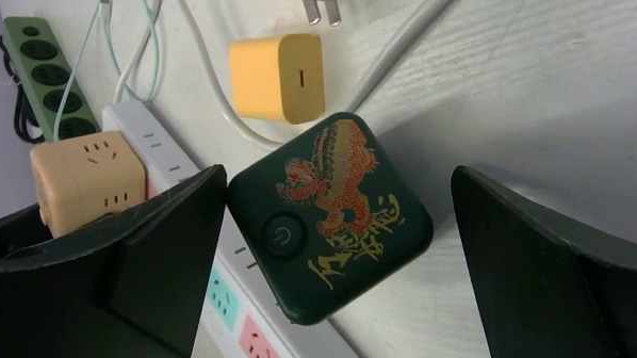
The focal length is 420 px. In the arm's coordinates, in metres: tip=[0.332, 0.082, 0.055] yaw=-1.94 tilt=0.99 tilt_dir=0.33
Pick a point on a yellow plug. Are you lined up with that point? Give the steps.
Yellow plug: at (276, 71)
Spot straight below the gripper: (339, 176)
Gap right in the picture ≈ -0.053 m
Gap up in the picture ≈ 0.034 m
Picture right, in the arm's axes = (cos(yaw), sin(yaw)) = (cos(-1.94), sin(-1.94)) = (-0.361, -0.933)
Picture up, in the arm's axes = (-sin(yaw), cos(yaw)) = (0.933, -0.361)
Move = gap right × picture right + gap up × picture up = -0.053 × (-0.361, -0.933) + 0.034 × (0.933, -0.361) = (0.051, 0.037) m
Goal = tip + move = (0.332, 0.082) + (0.051, 0.037) = (0.383, 0.119) m
Length of the move = √(0.051² + 0.037²) = 0.063 m
Lined up (within 0.02 m)? 0.063 ≥ 0.02, so no
